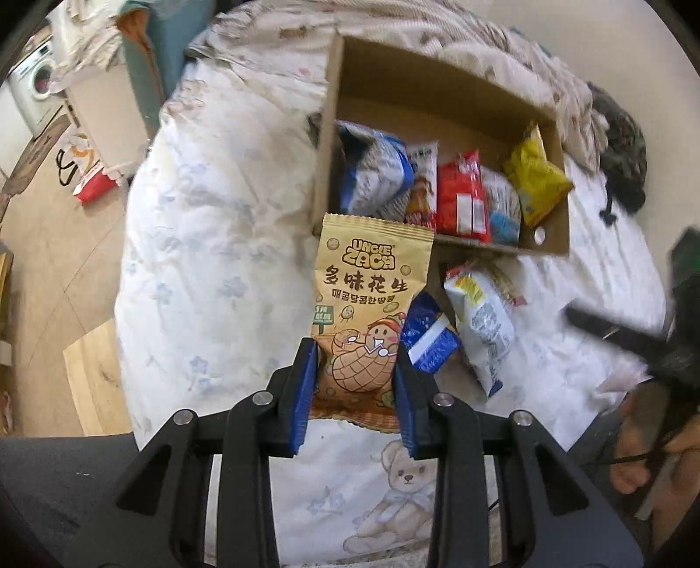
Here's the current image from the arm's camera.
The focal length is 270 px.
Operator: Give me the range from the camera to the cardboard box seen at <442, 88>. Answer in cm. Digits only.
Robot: 23.3
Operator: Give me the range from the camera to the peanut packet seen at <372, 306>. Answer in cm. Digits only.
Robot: 10.7
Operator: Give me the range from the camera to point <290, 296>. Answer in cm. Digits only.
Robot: 23.7
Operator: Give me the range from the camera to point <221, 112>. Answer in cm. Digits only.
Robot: 31.8
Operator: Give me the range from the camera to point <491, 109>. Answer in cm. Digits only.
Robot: 25.1
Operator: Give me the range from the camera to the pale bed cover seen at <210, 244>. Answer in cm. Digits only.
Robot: 23.8
